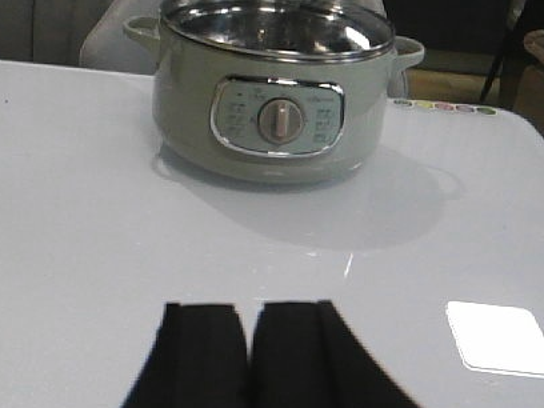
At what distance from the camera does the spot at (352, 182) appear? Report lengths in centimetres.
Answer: 68.0 cm
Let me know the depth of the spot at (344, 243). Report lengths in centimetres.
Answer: 57.7 cm
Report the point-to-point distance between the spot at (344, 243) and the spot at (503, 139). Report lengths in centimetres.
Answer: 35.0 cm
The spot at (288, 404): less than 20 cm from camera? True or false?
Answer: true
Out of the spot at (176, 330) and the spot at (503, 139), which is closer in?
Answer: the spot at (176, 330)
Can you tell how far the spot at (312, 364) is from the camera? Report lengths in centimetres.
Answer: 10.3 cm
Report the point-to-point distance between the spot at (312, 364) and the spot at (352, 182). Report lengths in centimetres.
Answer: 58.4 cm
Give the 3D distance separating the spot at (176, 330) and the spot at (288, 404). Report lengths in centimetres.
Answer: 2.4 cm
